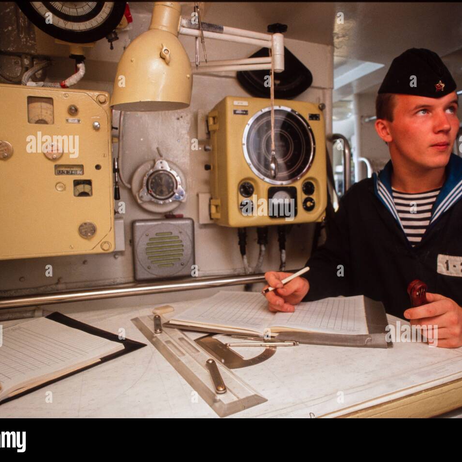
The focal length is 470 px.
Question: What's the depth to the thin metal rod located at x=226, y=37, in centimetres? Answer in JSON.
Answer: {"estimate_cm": 116.7}

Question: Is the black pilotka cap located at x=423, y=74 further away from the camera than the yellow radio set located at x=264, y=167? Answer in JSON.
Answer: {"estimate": false}

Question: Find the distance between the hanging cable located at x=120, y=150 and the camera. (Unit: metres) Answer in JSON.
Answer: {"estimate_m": 1.443}

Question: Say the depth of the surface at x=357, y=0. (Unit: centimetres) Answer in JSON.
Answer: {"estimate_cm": 144.0}

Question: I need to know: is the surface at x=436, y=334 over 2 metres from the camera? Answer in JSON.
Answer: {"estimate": false}

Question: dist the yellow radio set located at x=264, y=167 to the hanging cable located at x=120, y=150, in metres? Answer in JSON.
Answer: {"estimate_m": 0.448}

